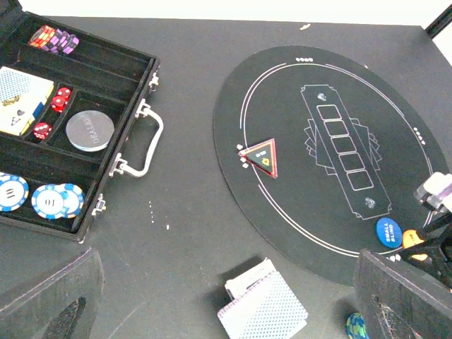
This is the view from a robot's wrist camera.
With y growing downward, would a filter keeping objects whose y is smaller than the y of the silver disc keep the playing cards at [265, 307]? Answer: no
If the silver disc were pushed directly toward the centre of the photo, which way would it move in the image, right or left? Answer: right
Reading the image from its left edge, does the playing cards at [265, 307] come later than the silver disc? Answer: yes
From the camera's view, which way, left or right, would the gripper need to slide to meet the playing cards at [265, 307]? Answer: right
